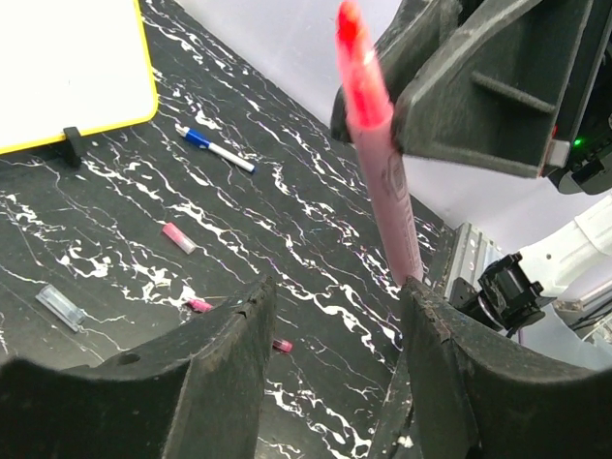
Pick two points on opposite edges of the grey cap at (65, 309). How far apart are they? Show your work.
Real size ≈ 4.2 cm
Edges: (42, 290), (81, 323)
Size in the image = √((81 - 42)² + (323 - 290)²) = 51 px
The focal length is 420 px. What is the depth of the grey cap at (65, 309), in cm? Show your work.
Depth = focal length × real size / size in the image = 420 × 4.2 / 51 = 34.6 cm
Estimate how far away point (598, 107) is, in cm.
25.0
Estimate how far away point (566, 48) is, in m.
0.137
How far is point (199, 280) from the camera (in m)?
0.441
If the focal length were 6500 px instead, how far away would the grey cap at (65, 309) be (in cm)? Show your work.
Depth = focal length × real size / size in the image = 6500 × 4.2 / 51 = 535.3 cm
